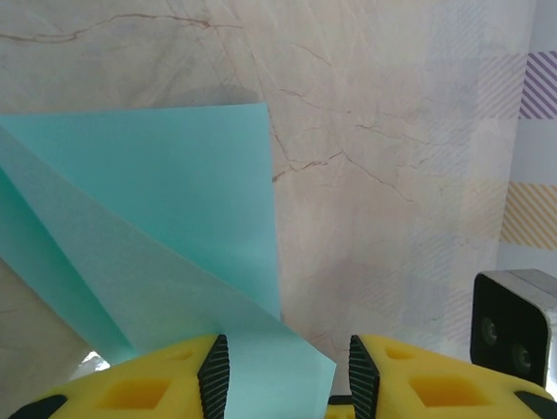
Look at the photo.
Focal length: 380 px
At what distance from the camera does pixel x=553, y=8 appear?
48.3 centimeters
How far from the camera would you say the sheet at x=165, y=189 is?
9.9 centimeters
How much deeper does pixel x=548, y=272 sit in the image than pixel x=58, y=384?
42.0 centimeters
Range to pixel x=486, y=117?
34.4 centimeters
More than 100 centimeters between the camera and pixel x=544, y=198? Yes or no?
no
